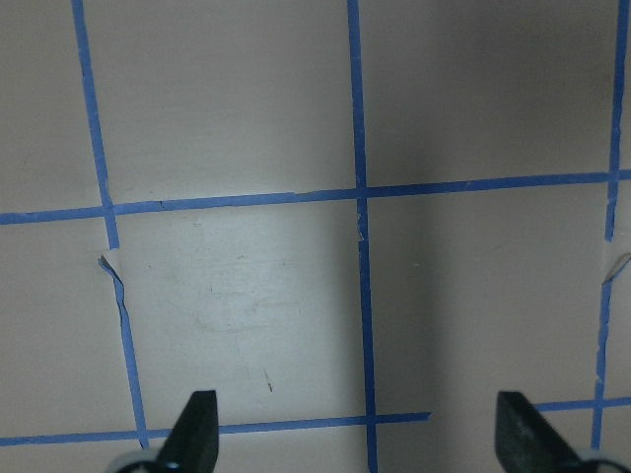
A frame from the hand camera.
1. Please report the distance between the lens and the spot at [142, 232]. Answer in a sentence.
From the lens, the spot at [142, 232] is about 17 in away.
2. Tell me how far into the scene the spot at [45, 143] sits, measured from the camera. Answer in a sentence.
The distance between the lens and the spot at [45, 143] is 16 in.
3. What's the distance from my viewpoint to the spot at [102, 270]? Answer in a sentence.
The spot at [102, 270] sits 17 in from the camera.
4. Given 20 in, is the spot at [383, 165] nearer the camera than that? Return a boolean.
true
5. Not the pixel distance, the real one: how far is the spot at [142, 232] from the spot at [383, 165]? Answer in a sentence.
The spot at [142, 232] and the spot at [383, 165] sit about 9 in from each other.
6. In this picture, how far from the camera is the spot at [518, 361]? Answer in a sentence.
Seen from the camera, the spot at [518, 361] lies at a depth of 19 in.
